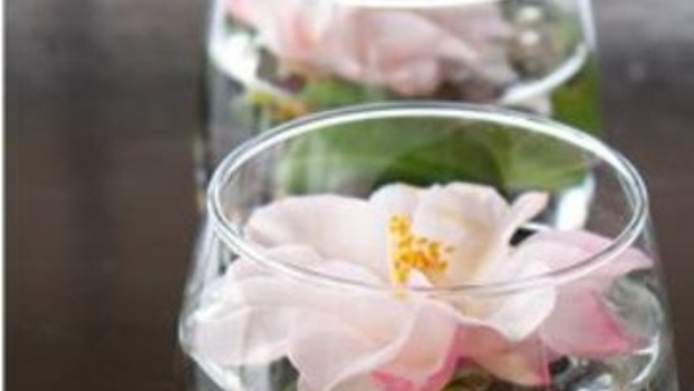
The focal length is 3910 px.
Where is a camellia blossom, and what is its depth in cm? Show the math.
Position in the image: (407, 295)
Edge pixels: (198, 307), (647, 263)
Apparent size = √((647 - 198)² + (307 - 263)²) = 451 px
Physical size ≈ 8.4 cm
Depth = focal length × physical size / apparent size = 3910 × 8.4 / 451 = 72.8 cm
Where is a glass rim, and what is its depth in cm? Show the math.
Position in the image: (430, 111)
Edge pixels: (209, 190), (645, 197)
Apparent size = √((645 - 209)² + (197 - 190)²) = 436 px
Physical size ≈ 8.5 cm
Depth = focal length × physical size / apparent size = 3910 × 8.5 / 436 = 76.2 cm
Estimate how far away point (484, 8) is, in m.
0.85
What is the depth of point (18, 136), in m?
0.97
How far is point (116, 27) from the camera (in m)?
1.03
